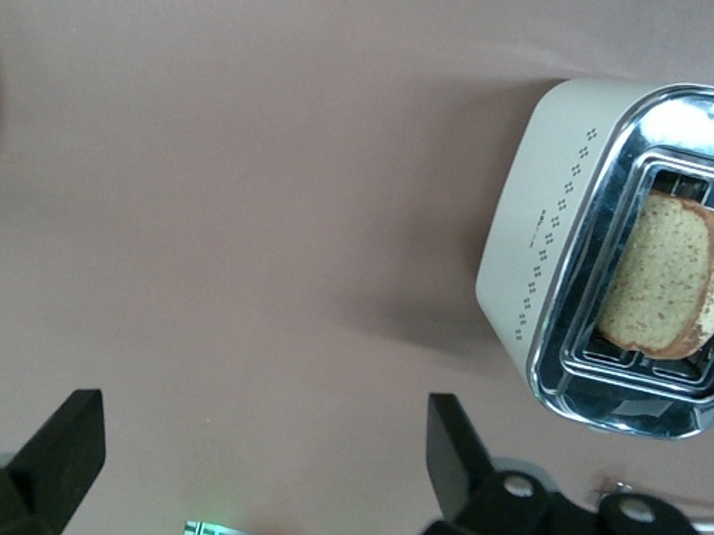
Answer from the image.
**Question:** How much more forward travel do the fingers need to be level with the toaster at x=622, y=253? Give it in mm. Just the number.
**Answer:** 206

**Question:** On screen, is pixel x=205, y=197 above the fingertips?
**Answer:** yes

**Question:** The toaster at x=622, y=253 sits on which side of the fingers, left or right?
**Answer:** right

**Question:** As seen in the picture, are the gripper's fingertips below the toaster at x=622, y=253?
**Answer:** yes

